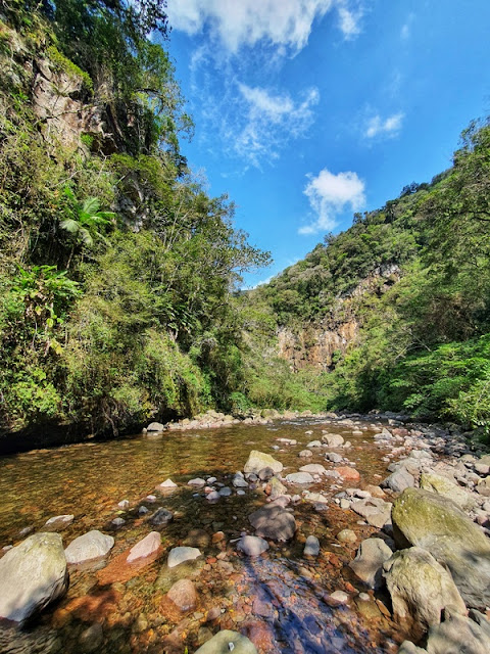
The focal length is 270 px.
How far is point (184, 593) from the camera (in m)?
2.316
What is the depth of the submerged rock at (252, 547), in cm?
302.3
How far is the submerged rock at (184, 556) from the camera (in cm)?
280.3
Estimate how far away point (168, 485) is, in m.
4.699
